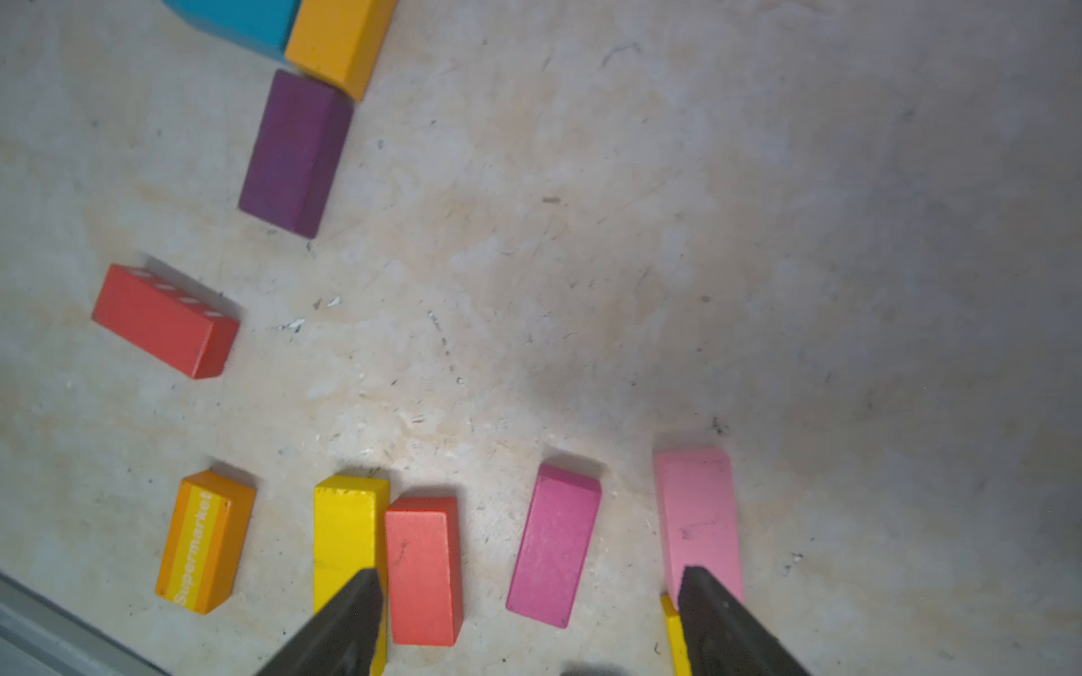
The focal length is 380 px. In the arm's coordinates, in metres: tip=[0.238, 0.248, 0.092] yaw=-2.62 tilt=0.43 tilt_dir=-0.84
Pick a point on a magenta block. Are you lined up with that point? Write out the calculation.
Magenta block: pixel (553, 544)
Where the gripper would land: (552, 475)
Offset right in the picture ≈ 0.000 m
Offset up in the picture ≈ -0.028 m
Picture right, in the arm's axes = (cos(yaw), sin(yaw)) = (cos(-2.62), sin(-2.62)) = (-0.867, -0.498)
Picture up, in the arm's axes = (-sin(yaw), cos(yaw)) = (0.498, -0.867)
Move = offset right * picture right + offset up * picture up = 0.000 * (-0.867, -0.498) + (-0.028) * (0.498, -0.867) = (-0.014, 0.024) m
Target = tip + move = (0.238, 0.248) + (-0.014, 0.024) = (0.224, 0.272) m
Distance to move = sqrt((-0.014)^2 + 0.024^2) = 0.028 m
Lined up (within 0.02 m)? 0.028 >= 0.02, so no
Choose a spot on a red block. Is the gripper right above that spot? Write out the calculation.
Red block: pixel (422, 570)
Where the gripper would land: (552, 475)
Offset right in the picture ≈ -0.058 m
Offset up in the picture ≈ -0.042 m
Picture right, in the arm's axes = (cos(yaw), sin(yaw)) = (cos(-2.62), sin(-2.62)) = (-0.867, -0.498)
Picture up, in the arm's axes = (-sin(yaw), cos(yaw)) = (0.498, -0.867)
Move = offset right * picture right + offset up * picture up = -0.058 * (-0.867, -0.498) + (-0.042) * (0.498, -0.867) = (0.029, 0.065) m
Target = tip + move = (0.238, 0.248) + (0.029, 0.065) = (0.267, 0.313) m
Distance to move = sqrt(0.029^2 + 0.065^2) = 0.071 m
Lined up (within 0.02 m)? 0.071 >= 0.02, so no
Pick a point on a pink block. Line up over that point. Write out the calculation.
Pink block: pixel (697, 516)
Where the gripper would land: (552, 475)
Offset right in the picture ≈ 0.059 m
Offset up in the picture ≈ -0.013 m
Picture right, in the arm's axes = (cos(yaw), sin(yaw)) = (cos(-2.62), sin(-2.62)) = (-0.867, -0.498)
Picture up, in the arm's axes = (-sin(yaw), cos(yaw)) = (0.498, -0.867)
Move = offset right * picture right + offset up * picture up = 0.059 * (-0.867, -0.498) + (-0.013) * (0.498, -0.867) = (-0.058, -0.018) m
Target = tip + move = (0.238, 0.248) + (-0.058, -0.018) = (0.180, 0.230) m
Distance to move = sqrt((-0.058)^2 + (-0.018)^2) = 0.061 m
Already lined up (within 0.02 m)? 0.061 >= 0.02, so no
